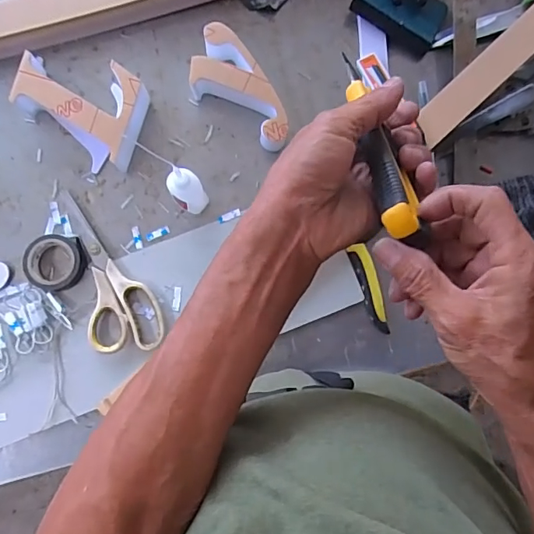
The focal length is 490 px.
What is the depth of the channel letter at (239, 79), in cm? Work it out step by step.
Edges: (202, 29), (285, 141)
Actual size ≈ 14.6 cm
Size in the image = √((285 − 202)² + (141 − 29)²) = 139 px
Depth = focal length × actual size ÷ size in the image = 490 × 14.6 ÷ 139 = 51.5 cm
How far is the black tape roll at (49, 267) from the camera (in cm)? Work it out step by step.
Edges: (22, 263), (87, 263)
Actual size ≈ 6.7 cm
Size in the image = 87 − 22 = 65 px
Depth = focal length × actual size ÷ size in the image = 490 × 6.7 ÷ 65 = 50.5 cm
